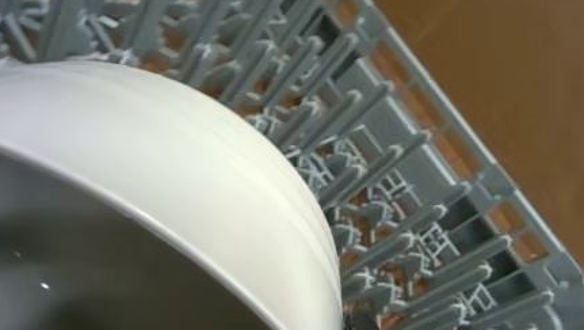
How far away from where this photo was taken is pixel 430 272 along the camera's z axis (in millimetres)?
371

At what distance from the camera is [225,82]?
36.1 cm

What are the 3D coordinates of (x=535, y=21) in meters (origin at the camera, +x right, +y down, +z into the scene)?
(0.272, -0.160, 0.463)

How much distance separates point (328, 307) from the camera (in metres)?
0.083

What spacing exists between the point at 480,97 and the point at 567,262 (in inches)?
9.43

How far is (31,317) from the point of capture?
14.3cm

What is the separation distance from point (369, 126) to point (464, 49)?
0.193 m

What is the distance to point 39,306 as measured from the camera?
0.145 meters

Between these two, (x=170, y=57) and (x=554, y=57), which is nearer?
(x=170, y=57)

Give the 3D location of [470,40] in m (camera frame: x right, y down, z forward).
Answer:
(0.217, -0.152, 0.514)

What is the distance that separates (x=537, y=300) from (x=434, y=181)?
134mm

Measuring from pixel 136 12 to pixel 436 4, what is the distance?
382 millimetres

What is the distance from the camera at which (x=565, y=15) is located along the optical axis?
44.3 cm

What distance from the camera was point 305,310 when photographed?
0.074 metres

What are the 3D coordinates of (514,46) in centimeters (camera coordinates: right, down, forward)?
(25.8, -13.7, 48.5)

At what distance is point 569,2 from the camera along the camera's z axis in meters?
0.438

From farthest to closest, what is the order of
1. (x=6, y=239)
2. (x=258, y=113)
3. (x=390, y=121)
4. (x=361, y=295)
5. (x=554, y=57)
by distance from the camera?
(x=554, y=57) → (x=390, y=121) → (x=258, y=113) → (x=361, y=295) → (x=6, y=239)

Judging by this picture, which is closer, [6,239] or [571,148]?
[6,239]

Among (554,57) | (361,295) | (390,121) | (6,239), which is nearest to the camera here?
(6,239)

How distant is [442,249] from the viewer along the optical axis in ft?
1.320

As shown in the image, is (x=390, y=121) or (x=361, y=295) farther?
(x=390, y=121)

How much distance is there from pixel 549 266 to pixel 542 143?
18.3cm

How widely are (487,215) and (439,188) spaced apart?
0.161ft
